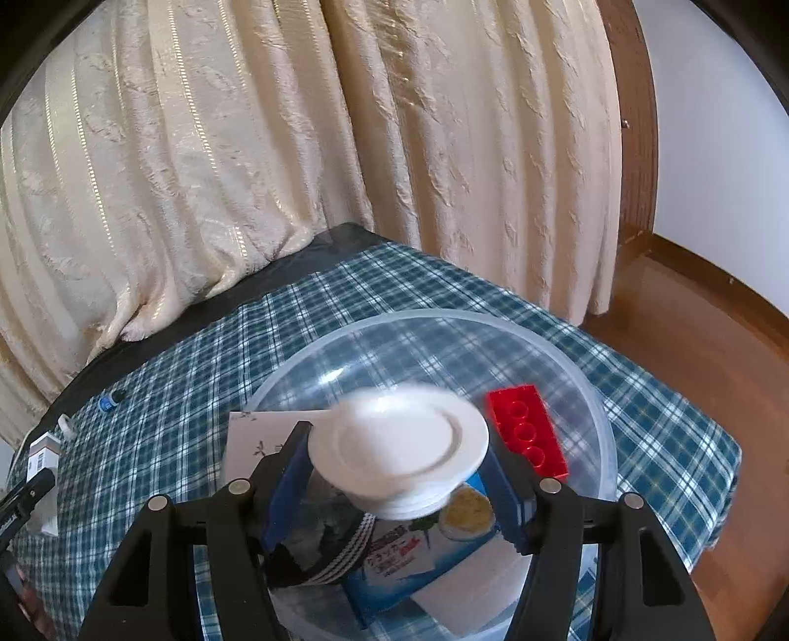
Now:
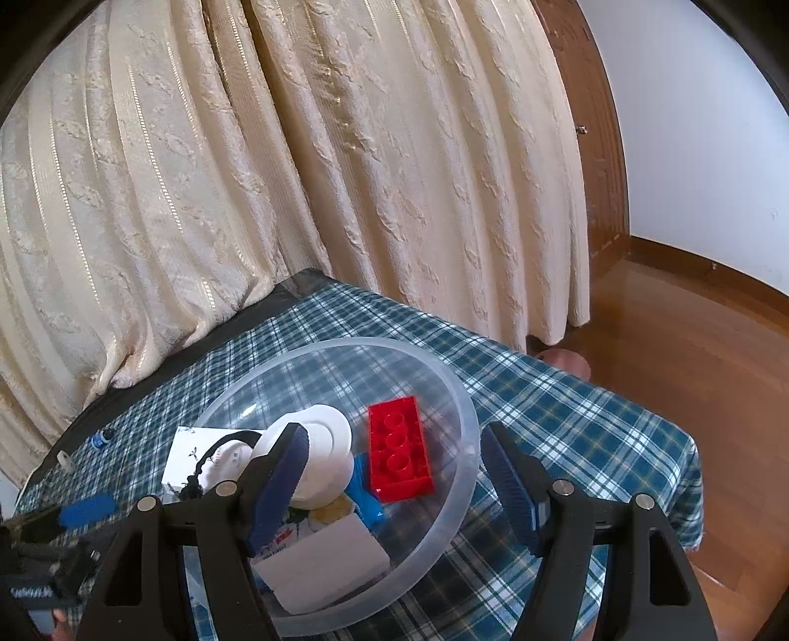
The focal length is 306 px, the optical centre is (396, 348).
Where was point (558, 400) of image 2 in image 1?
[649, 400]
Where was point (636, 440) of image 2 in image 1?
[708, 445]
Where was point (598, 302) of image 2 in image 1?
[615, 295]
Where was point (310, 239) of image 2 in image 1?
[356, 193]
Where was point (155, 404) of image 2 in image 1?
[176, 363]
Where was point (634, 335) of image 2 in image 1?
[648, 333]
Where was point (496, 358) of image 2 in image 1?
[590, 350]
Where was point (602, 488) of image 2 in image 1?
[687, 486]
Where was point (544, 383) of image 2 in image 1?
[636, 382]
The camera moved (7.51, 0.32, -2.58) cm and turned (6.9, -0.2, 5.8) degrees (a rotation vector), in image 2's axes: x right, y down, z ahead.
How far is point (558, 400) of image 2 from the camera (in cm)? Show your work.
In image 1: (649, 400)
Lens distortion: too large to triangulate
Depth by eye ≈ 17.5 cm
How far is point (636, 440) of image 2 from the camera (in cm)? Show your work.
In image 1: (708, 445)
Lens distortion: too large to triangulate
Depth by eye ≈ 12.9 cm
